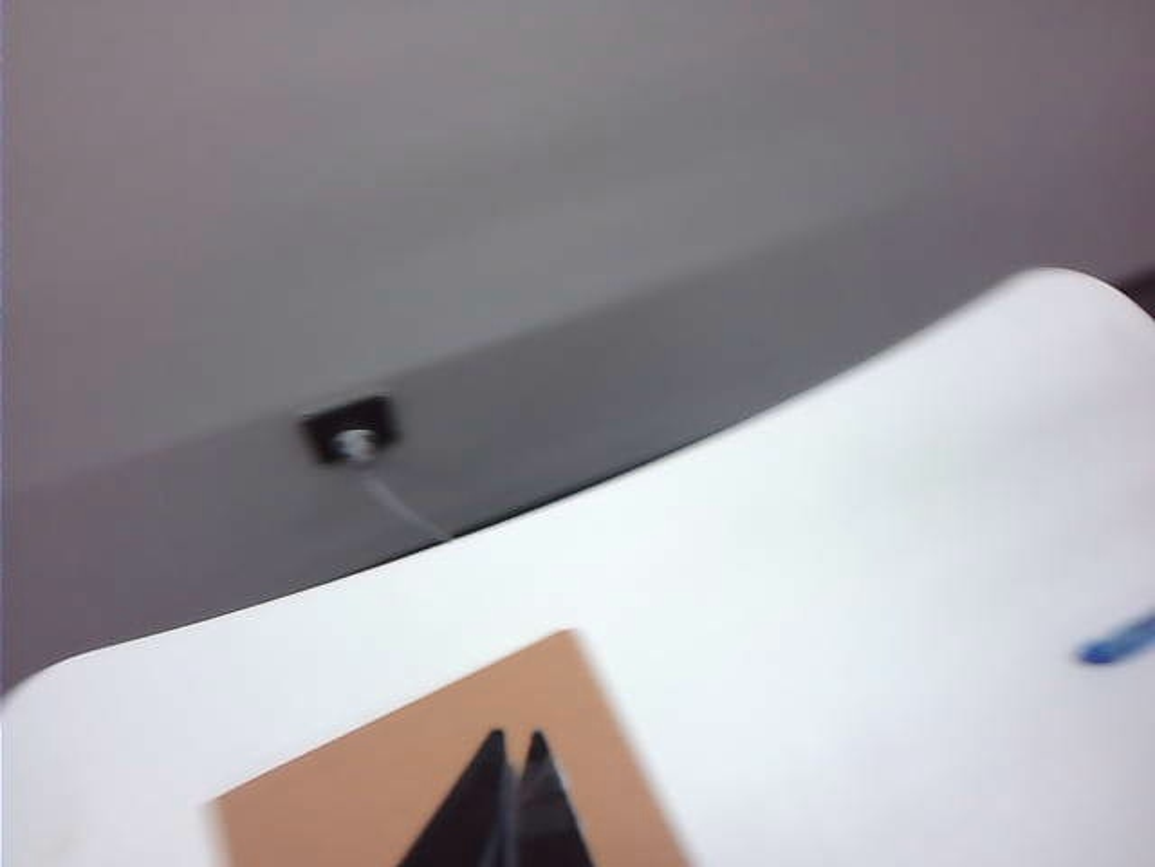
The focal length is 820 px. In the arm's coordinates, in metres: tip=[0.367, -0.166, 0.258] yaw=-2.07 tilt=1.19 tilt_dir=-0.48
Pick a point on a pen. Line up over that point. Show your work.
Pen: at (1118, 640)
Spot straight below the gripper: below the picture
Gap right in the picture ≈ 0.265 m
Gap up in the picture ≈ 0.159 m
Picture right, in the arm's axes = (cos(yaw), sin(yaw)) = (cos(-2.07), sin(-2.07)) = (-0.479, -0.878)
Picture up, in the arm's axes = (-sin(yaw), cos(yaw)) = (0.878, -0.479)
Move = gap right × picture right + gap up × picture up = 0.265 × (-0.479, -0.878) + 0.159 × (0.878, -0.479) = (0.013, -0.309) m
Target = tip + move = (0.367, -0.166) + (0.013, -0.309) = (0.380, -0.475) m
Distance to move = √(0.013² + (-0.309)²) = 0.309 m
Already lined up (within 0.02 m)? 0.309 ≥ 0.02, so no
